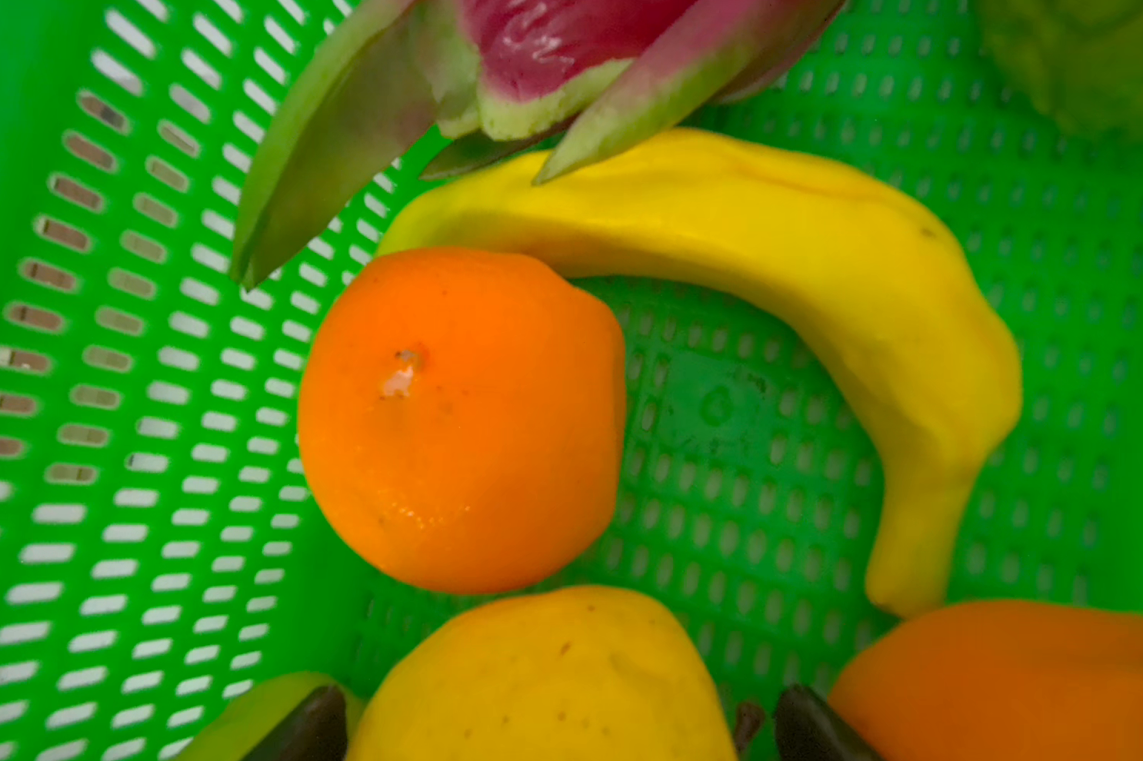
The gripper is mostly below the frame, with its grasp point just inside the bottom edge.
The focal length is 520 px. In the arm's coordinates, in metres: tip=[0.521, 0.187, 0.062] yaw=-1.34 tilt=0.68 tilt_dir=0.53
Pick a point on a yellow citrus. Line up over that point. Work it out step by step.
Yellow citrus: pixel (538, 752)
Going straight down, the gripper lands at: (549, 716)
Offset right in the picture ~ 0.005 m, after correcting for the viewing angle (in raw pixels, the point is left of the landing spot)
Offset up in the picture ~ 0.005 m, after correcting for the viewing angle (in raw pixels, the point is below the landing spot)
Picture right, in the arm's axes = (cos(yaw), sin(yaw)) = (cos(-1.34), sin(-1.34)) = (0.229, -0.973)
Picture up, in the arm's axes = (-sin(yaw), cos(yaw)) = (0.973, 0.229)
Move = offset right * picture right + offset up * picture up = 0.005 * (0.229, -0.973) + 0.005 * (0.973, 0.229) = (0.006, -0.004) m
Target = tip + move = (0.521, 0.187) + (0.006, -0.004) = (0.527, 0.183) m
Distance to move = sqrt(0.006**2 + (-0.004)**2) = 0.007 m
Lined up before the move (within 0.02 m)? 0.007 < 0.02, so yes
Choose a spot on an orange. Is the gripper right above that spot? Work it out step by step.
Orange: pixel (460, 417)
Going straight down, the gripper lands at: (549, 716)
Offset right in the picture ~ -0.013 m
Offset up in the picture ~ 0.050 m
Picture right, in the arm's axes = (cos(yaw), sin(yaw)) = (cos(-1.34), sin(-1.34)) = (0.229, -0.973)
Picture up, in the arm's axes = (-sin(yaw), cos(yaw)) = (0.973, 0.229)
Move = offset right * picture right + offset up * picture up = -0.013 * (0.229, -0.973) + 0.050 * (0.973, 0.229) = (0.046, 0.024) m
Target = tip + move = (0.521, 0.187) + (0.046, 0.024) = (0.567, 0.211) m
Distance to move = sqrt(0.046**2 + 0.024**2) = 0.052 m
Lined up (within 0.02 m)? 0.052 >= 0.02, so no
